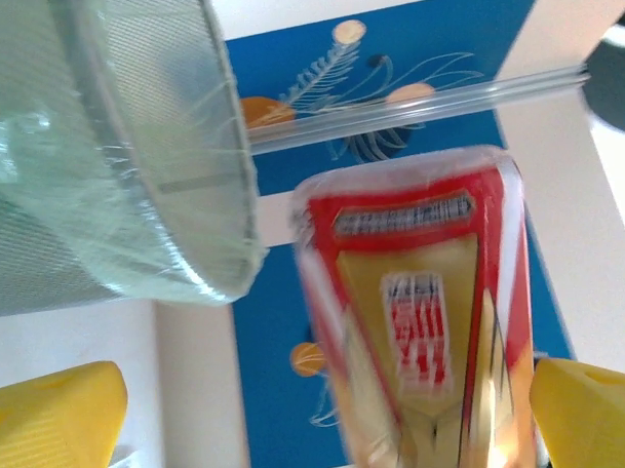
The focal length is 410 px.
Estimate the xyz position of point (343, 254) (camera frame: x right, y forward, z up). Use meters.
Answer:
(0.007, 0.095, -0.005)

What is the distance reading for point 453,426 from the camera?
0.097 meters

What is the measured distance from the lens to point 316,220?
9.5cm

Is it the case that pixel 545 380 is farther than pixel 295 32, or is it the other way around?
pixel 295 32

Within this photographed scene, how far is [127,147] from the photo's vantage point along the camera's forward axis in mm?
133

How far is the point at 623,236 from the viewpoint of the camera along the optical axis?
754 millimetres

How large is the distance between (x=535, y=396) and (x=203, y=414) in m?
0.755

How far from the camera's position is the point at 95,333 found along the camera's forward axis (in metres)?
0.559

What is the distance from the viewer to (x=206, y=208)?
0.343m

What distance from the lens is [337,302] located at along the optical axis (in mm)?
99

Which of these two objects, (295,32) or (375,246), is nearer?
(375,246)

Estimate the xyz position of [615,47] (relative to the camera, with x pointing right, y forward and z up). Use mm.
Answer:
(1586, 2058, 976)

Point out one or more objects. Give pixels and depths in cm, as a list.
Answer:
- blurred red-and-yellow bottle [421, 314]: 9.2 cm

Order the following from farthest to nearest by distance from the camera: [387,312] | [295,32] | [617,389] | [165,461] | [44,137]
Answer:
[165,461] → [295,32] → [44,137] → [387,312] → [617,389]

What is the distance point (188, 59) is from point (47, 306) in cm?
23.0

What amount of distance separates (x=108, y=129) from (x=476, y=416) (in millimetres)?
133

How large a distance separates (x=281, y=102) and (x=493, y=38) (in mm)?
393

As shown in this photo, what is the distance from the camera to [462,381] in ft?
0.308
